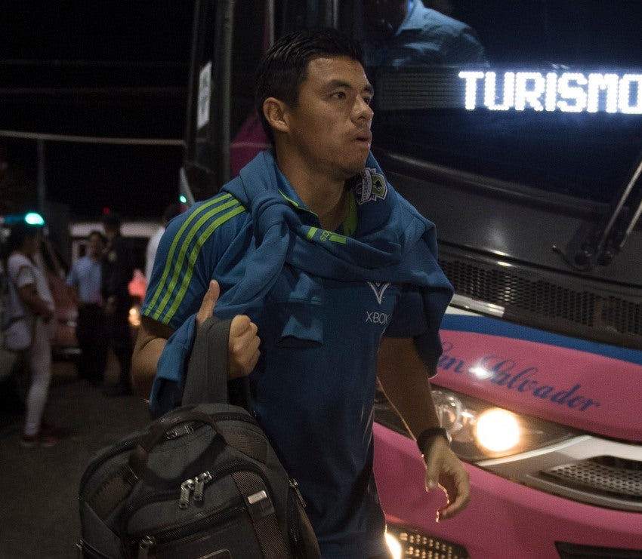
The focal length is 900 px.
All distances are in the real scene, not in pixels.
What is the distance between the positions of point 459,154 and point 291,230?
151cm

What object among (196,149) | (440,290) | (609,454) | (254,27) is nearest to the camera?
(440,290)

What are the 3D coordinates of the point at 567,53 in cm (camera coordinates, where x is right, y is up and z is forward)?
(87, 80, 317)

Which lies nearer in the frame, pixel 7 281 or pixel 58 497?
pixel 58 497

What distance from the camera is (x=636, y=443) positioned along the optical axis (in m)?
2.56

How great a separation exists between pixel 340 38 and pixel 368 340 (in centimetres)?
64

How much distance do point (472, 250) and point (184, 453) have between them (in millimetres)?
1621

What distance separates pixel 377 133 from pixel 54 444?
14.2ft

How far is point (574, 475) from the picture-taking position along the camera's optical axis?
2.60 metres

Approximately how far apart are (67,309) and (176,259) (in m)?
9.41

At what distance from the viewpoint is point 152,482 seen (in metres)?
1.44

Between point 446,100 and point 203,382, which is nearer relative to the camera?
point 203,382

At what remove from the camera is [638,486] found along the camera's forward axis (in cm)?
258

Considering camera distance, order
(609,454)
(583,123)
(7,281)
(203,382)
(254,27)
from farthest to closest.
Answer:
(7,281) → (254,27) → (583,123) → (609,454) → (203,382)

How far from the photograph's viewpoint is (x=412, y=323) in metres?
1.97

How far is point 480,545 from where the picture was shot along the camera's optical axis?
2574mm

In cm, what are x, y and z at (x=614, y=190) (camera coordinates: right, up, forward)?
(96, 29, 294)

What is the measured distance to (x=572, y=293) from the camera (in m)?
2.77

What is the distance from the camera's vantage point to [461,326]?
273 cm

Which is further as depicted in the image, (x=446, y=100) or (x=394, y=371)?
(x=446, y=100)

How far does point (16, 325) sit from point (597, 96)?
4686 mm

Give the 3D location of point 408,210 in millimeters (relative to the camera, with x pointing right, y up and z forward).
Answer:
(189, 151, 1956)

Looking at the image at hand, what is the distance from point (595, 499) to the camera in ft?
8.45
